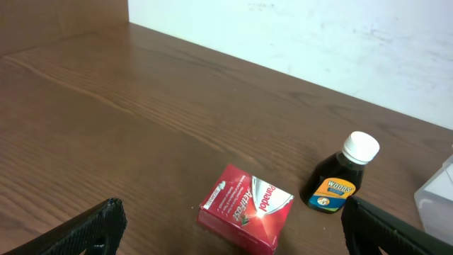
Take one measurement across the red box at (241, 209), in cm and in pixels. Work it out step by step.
Physical size ≈ 8.2 cm
Opposite edges: (209, 193), (281, 229)
Size in the image = √((281 − 209)² + (229 − 193)²) = 80 px
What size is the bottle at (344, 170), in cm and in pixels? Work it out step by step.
Physical size ≈ 11.5 cm
Opposite edges: (309, 207), (375, 139)
Size in the image = √((375 − 309)² + (207 − 139)²) = 95 px
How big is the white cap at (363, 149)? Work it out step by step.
Physical size ≈ 3.1 cm
Opposite edges: (347, 139), (374, 157)
Size in the image = √((374 − 347)² + (157 − 139)²) = 32 px
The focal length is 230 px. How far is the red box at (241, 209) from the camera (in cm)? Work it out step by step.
Depth = focal length × physical size / size in the image = 230 × 8.2 / 80 = 23.6 cm
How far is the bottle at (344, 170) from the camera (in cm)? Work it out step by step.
Depth = focal length × physical size / size in the image = 230 × 11.5 / 95 = 27.8 cm
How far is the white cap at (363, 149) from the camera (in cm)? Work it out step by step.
Depth = focal length × physical size / size in the image = 230 × 3.1 / 32 = 22.3 cm
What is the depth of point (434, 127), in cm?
53.1
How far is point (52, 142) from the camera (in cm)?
29.9
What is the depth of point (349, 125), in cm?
46.7
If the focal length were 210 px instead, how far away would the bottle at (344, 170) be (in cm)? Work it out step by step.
Depth = focal length × physical size / size in the image = 210 × 11.5 / 95 = 25.4 cm
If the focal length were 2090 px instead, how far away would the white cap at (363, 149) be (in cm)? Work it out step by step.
Depth = focal length × physical size / size in the image = 2090 × 3.1 / 32 = 202.5 cm
